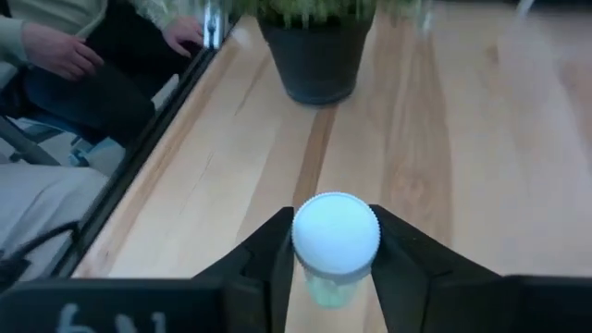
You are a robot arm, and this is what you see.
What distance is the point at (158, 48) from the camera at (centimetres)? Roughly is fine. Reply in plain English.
Measured from the camera, the point at (158, 48) is 92 centimetres away.
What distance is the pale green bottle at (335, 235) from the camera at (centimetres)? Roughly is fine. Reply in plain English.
Measured from the camera, the pale green bottle at (335, 235) is 9 centimetres away.
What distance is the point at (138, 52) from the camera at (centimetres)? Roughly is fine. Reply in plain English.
Measured from the camera, the point at (138, 52) is 89 centimetres away.
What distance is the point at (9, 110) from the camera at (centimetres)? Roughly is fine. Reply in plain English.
Measured from the camera, the point at (9, 110) is 82 centimetres away.
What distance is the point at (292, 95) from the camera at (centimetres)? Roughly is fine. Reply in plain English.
Measured from the camera, the point at (292, 95) is 26 centimetres away.
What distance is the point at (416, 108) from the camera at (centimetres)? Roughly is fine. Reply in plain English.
Measured from the camera, the point at (416, 108) is 25 centimetres away.
